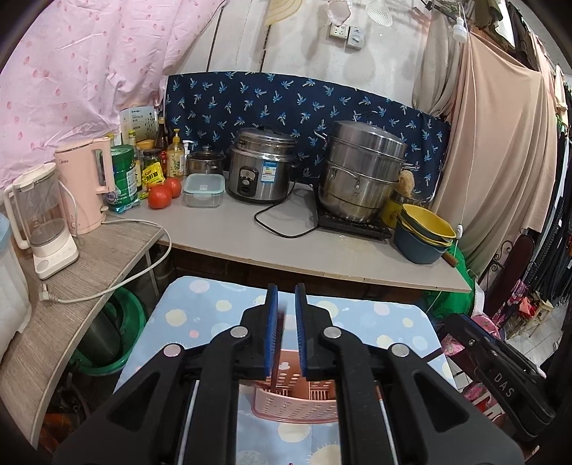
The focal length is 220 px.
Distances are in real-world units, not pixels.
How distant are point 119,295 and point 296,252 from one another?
596mm

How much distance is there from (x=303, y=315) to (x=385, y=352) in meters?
0.04

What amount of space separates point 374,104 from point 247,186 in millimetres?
691

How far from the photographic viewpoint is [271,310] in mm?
95

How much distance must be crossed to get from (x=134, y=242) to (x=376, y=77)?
1242 millimetres

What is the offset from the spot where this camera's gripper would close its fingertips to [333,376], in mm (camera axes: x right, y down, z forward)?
(16, 14, -68)

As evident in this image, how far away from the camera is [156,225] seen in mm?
536

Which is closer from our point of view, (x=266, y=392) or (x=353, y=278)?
(x=266, y=392)

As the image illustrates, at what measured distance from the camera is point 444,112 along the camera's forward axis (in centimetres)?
78.9

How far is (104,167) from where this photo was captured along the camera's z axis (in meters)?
0.41

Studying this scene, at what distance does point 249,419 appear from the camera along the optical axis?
247 mm

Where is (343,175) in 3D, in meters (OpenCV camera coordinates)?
(0.180, -0.180, 0.666)

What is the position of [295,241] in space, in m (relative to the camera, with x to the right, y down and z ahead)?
(0.027, 0.028, 0.651)

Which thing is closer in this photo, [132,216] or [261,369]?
[261,369]

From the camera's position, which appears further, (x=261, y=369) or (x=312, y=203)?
(x=312, y=203)

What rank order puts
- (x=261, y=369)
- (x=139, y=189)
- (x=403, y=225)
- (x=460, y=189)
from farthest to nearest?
(x=460, y=189) → (x=139, y=189) → (x=403, y=225) → (x=261, y=369)

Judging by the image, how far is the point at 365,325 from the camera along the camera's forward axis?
455 millimetres

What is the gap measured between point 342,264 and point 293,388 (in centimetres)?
37.8

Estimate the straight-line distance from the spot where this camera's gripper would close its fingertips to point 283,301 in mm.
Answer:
377

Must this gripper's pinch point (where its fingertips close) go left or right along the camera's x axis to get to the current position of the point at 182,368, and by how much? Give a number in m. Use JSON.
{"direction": "left", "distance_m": 0.034}

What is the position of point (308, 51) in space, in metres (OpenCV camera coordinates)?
(0.107, -0.891, 0.810)

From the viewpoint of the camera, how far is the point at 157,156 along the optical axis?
75.1 cm

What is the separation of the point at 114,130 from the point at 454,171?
61.16 inches

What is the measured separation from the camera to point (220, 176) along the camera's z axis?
2.695ft

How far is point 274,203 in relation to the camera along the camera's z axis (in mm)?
852

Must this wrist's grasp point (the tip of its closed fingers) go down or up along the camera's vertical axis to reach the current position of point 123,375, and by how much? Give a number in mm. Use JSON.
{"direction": "down", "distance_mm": 217}

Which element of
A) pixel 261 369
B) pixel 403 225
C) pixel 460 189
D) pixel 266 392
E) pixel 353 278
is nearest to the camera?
pixel 261 369
